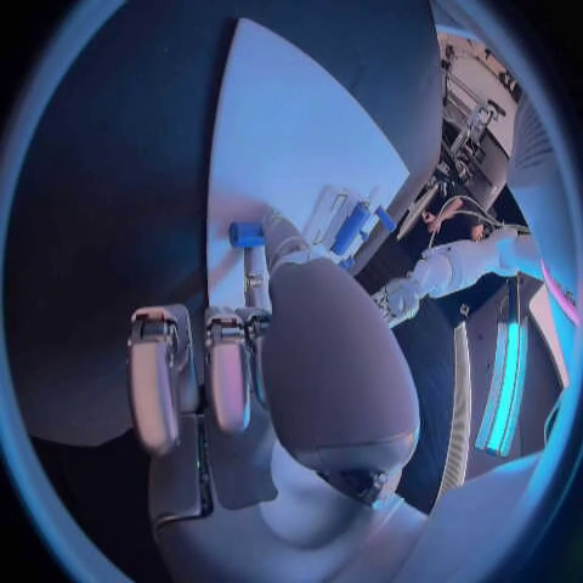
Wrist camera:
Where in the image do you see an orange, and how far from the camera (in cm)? Can't see any orange.
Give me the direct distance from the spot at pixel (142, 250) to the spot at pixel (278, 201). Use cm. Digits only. 10.1
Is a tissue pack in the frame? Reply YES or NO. NO.
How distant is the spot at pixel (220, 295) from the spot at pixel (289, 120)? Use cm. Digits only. 13.5
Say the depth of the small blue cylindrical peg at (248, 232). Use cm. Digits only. 11.0
